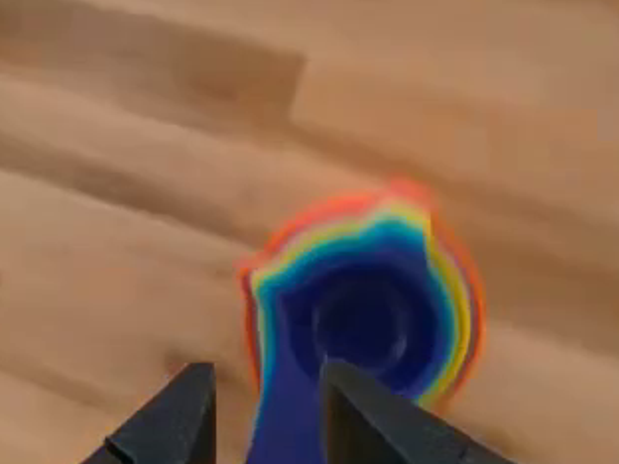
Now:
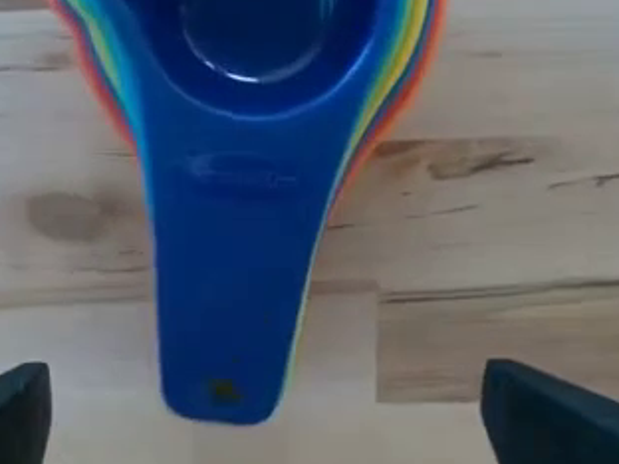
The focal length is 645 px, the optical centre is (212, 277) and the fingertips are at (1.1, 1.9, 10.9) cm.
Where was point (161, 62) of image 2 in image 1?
[293, 349]
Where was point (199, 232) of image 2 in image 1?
[279, 452]
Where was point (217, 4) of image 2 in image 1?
[337, 322]
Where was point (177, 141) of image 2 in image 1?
[286, 397]
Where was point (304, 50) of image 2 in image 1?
[379, 365]
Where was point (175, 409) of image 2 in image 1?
out of view
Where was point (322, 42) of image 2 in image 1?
[389, 368]
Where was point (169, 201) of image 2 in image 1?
[269, 427]
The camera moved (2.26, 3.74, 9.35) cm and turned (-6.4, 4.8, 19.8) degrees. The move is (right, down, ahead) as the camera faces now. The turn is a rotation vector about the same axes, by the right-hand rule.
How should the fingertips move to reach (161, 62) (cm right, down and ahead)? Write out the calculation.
In image 1: (293, 349)
Lens distortion: small
Corrected for the turn = (293, 349) rotated by (6.4, -4.8, -19.8) degrees = (246, 256)
Disparity in y = 256 - 62 = 194 px
Pixels from centre = 256 - 277 = -21 px
Depth = (focal length × move down - pixels from centre × move ahead) / disparity = (645 × 3.74 - (-21) × 9.35) / 194 = (2412.3 - (-196.35)) / 194 = 2608.65 / 194 = 13.4 cm
Right of the camera = (x - centre x) × depth / focal length = (161 - 212) × 13.4 / 645 = -1.1 cm
Down from the camera = (y - centre y) × depth / focal length = (62 - 277) × 13.4 / 645 = -4.5 cm
From the fingertips = (right, down, depth) - fingertips = (-1.1, -4.5, 13.4) - (1.1, 1.9, 10.9) = (-2.2, -6.4, 2.5) cm
Between the fingers? no
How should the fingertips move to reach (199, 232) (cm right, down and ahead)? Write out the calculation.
In image 1: (279, 452)
Lens distortion: small
Corrected for the turn = (279, 452) rotated by (6.4, -4.8, -19.8) degrees = (266, 354)
Disparity in y = 354 - 232 = 122 px
Pixels from centre = 354 - 277 = 77 px
Depth = (focal length × move down - pixels from centre × move ahead) / disparity = (645 × 3.74 - 77 × 9.35) / 122 = (2412.3 - 719.95) / 122 = 1692.35 / 122 = 13.9 cm
Right of the camera = (x - centre x) × depth / focal length = (199 - 212) × 13.9 / 645 = -0.3 cm
Down from the camera = (y - centre y) × depth / focal length = (232 - 277) × 13.9 / 645 = -1.0 cm
From the fingertips = (right, down, depth) - fingertips = (-0.3, -1.0, 13.9) - (1.1, 1.9, 10.9) = (-1.4, -2.9, 3.0) cm
Between the fingers? no
